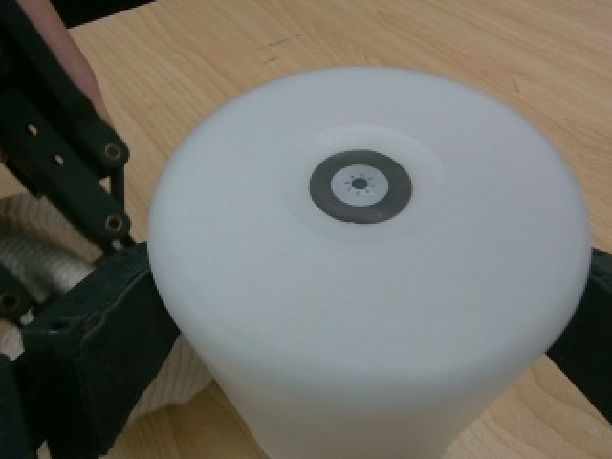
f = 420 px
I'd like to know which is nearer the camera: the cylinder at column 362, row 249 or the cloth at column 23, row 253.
the cylinder

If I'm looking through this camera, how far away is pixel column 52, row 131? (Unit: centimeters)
about 11.9cm

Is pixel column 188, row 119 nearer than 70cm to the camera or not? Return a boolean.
true

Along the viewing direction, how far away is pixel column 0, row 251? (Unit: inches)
about 4.7in

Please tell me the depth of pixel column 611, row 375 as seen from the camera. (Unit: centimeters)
about 7.1cm

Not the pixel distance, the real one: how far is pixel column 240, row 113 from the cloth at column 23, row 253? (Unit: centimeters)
about 8.6cm

